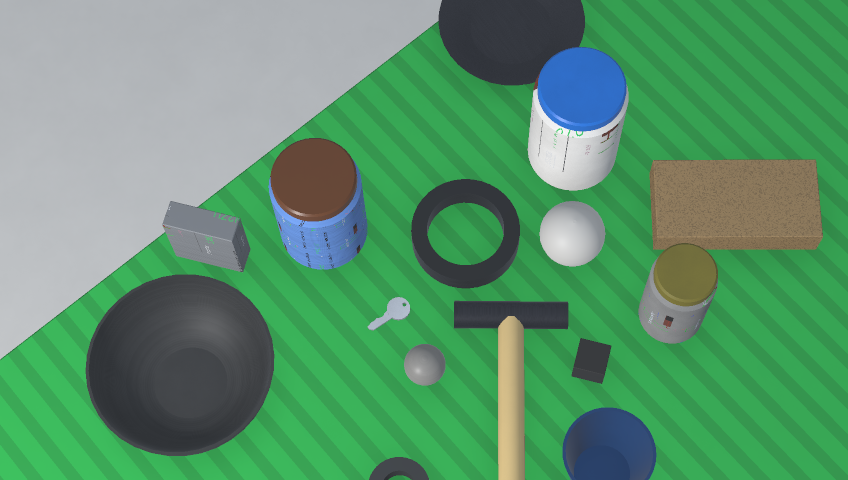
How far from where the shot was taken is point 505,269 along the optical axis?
158.6cm

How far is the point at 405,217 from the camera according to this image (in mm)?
1616

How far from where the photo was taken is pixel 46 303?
229.1cm

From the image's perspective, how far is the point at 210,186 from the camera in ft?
7.717

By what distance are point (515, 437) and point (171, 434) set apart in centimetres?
32.5

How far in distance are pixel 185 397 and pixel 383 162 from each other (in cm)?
31.0

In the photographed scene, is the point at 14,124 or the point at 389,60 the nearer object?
the point at 389,60

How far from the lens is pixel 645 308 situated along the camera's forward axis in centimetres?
152.5

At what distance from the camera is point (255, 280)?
1594 mm

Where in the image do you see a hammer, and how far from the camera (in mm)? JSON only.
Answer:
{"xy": [511, 365], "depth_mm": 1531}

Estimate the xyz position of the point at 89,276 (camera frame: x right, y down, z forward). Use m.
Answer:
(-0.478, 0.052, 2.305)

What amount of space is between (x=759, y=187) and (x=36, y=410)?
0.735m

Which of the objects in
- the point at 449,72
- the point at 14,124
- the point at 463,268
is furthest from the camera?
the point at 14,124

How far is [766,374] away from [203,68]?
3.809 ft

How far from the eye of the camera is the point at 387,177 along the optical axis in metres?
1.632

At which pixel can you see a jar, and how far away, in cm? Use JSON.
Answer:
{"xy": [577, 118], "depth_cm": 148.6}

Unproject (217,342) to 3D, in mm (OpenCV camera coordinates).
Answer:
(-200, 99, 1564)

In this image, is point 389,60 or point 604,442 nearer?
point 604,442

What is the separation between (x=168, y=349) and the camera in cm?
156.4
